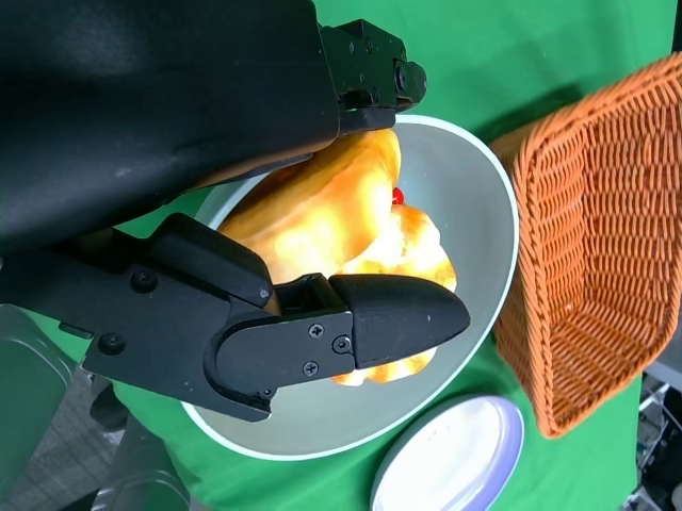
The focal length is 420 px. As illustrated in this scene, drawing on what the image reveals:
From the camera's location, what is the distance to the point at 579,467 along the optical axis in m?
0.613

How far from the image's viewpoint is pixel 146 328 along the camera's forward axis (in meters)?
0.096

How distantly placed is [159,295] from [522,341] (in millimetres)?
321

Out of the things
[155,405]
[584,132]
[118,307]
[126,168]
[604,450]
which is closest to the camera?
[126,168]

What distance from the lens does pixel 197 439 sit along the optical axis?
304mm

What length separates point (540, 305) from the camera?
296 mm

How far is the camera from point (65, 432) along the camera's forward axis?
36.37 inches

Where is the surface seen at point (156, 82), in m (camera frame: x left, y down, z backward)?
(0.031, -0.029, -0.068)

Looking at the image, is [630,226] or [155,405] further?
[630,226]

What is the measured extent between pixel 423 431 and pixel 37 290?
37.4 centimetres

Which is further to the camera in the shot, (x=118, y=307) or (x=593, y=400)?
(x=593, y=400)

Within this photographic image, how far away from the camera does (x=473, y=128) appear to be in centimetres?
33.0

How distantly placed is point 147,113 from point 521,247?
26.0cm

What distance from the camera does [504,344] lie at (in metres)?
0.404

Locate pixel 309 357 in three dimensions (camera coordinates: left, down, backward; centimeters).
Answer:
(1.0, 2.7, -11.2)

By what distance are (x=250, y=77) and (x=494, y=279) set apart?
0.254 metres

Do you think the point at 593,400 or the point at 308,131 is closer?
the point at 308,131

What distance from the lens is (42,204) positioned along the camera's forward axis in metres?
0.061

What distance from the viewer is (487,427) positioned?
45.9 centimetres

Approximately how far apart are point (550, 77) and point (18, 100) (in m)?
0.378

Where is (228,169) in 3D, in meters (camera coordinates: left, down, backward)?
(0.023, -0.017, -0.082)

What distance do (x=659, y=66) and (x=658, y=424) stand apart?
5.733 ft

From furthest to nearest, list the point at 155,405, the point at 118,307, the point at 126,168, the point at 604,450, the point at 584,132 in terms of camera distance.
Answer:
the point at 604,450 → the point at 584,132 → the point at 155,405 → the point at 118,307 → the point at 126,168
